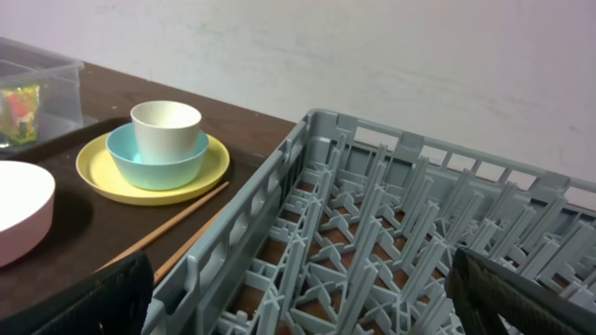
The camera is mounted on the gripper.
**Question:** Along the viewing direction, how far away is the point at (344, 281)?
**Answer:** 0.29 m.

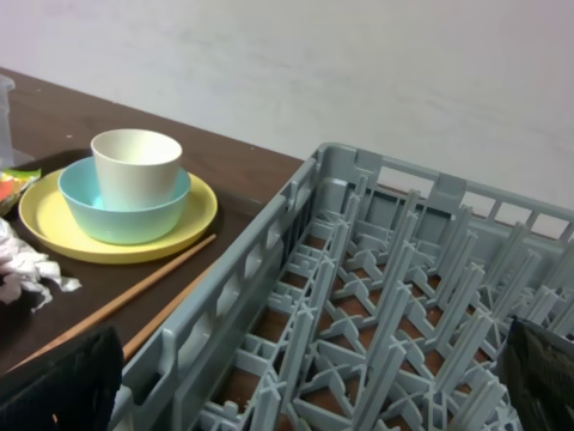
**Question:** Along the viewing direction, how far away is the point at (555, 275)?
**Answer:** 0.39 m.

